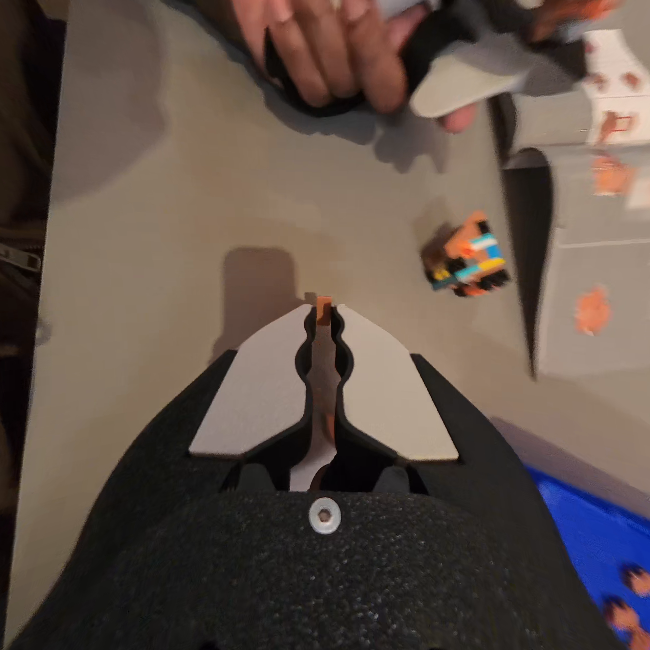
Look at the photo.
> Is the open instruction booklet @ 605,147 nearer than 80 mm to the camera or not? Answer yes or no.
No.
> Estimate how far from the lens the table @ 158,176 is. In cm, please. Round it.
18 cm.
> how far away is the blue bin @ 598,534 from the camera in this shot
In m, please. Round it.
0.20 m.
